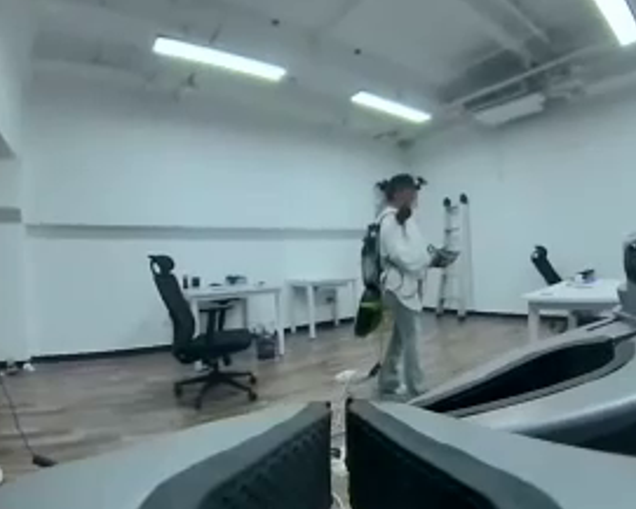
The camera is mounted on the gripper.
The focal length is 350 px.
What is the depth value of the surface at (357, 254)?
Roughly 5.796 m.
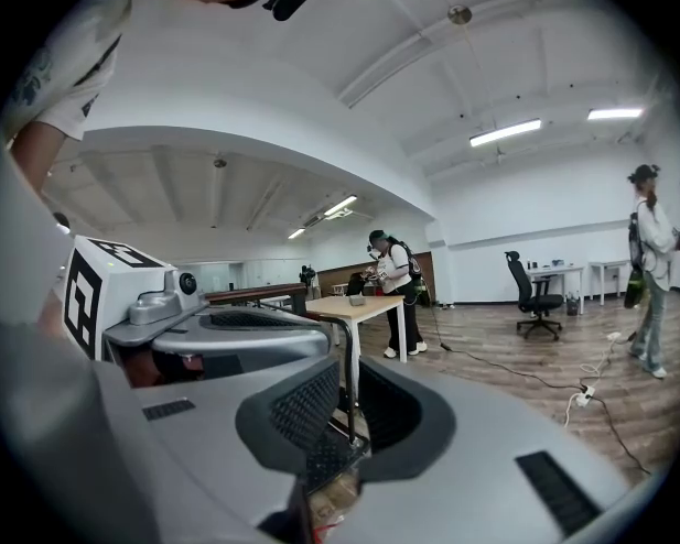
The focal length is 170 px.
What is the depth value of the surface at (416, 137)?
Roughly 2.550 m.
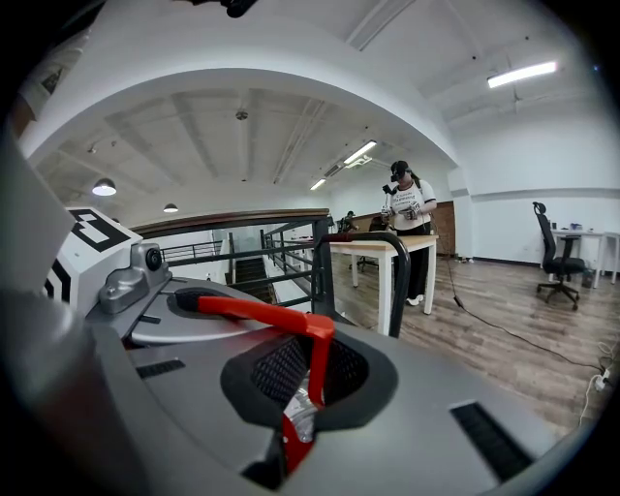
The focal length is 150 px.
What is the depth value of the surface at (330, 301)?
Roughly 1.029 m.
